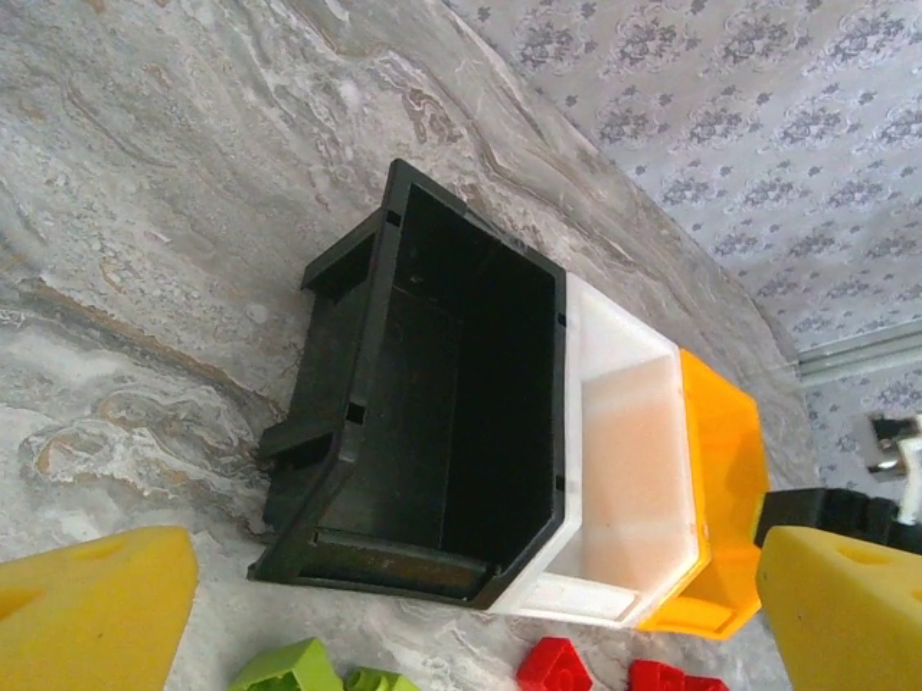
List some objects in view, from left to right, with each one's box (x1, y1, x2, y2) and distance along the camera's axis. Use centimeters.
- black plastic bin: [251, 160, 566, 609], 31.1 cm
- white plastic bin: [491, 274, 700, 628], 36.4 cm
- orange plastic bin: [640, 350, 768, 639], 45.7 cm

